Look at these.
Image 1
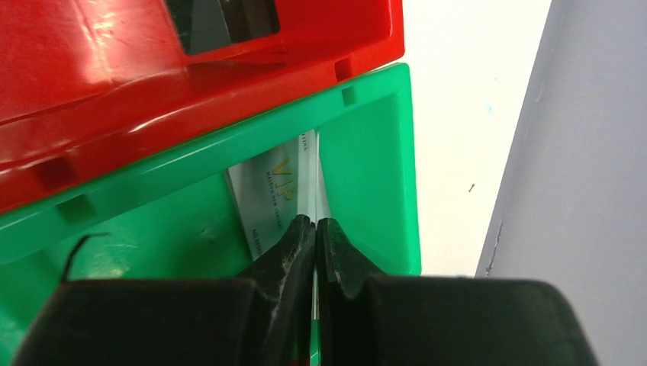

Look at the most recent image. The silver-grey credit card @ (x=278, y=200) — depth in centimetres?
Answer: About 19.3 centimetres
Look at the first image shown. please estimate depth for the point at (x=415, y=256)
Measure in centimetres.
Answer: About 17.5 centimetres
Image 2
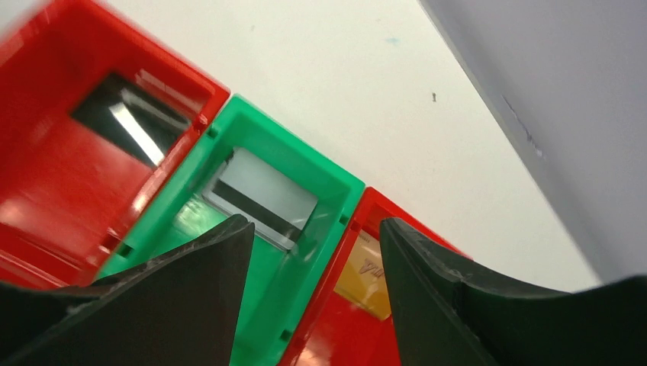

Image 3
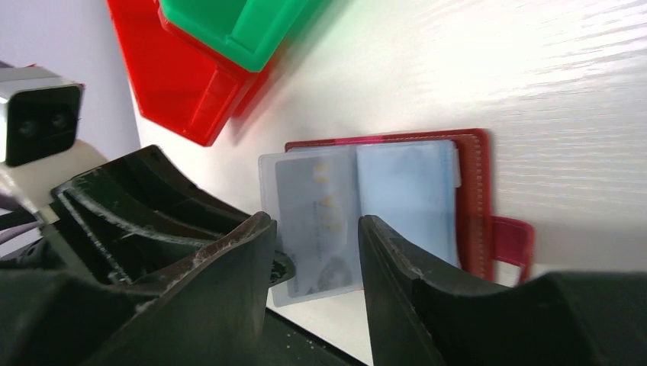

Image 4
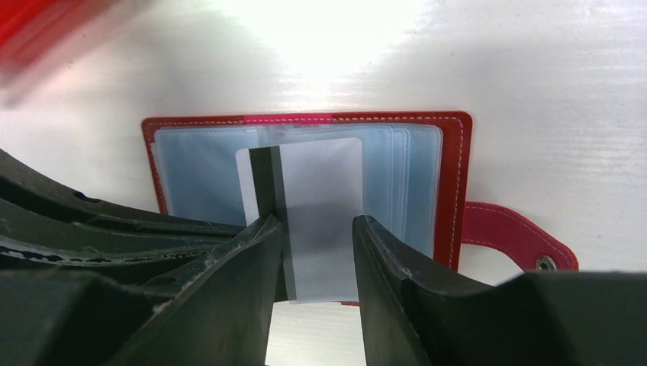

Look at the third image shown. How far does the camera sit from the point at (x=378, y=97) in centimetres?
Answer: About 19.3 centimetres
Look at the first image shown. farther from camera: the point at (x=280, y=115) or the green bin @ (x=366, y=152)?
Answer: The green bin @ (x=366, y=152)
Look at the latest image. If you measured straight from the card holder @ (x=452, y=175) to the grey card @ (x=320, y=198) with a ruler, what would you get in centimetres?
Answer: About 6.1 centimetres
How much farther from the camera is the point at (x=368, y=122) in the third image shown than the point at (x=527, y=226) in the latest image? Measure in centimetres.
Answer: 5.6 centimetres
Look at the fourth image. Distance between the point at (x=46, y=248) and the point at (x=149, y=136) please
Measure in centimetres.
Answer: About 9.3 centimetres
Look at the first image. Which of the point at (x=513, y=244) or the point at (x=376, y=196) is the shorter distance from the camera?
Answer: The point at (x=376, y=196)
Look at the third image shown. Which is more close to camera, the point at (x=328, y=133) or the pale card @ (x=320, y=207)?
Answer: The pale card @ (x=320, y=207)
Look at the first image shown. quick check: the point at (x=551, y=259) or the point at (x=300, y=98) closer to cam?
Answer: The point at (x=300, y=98)
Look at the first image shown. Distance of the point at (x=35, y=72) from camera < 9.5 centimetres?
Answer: No
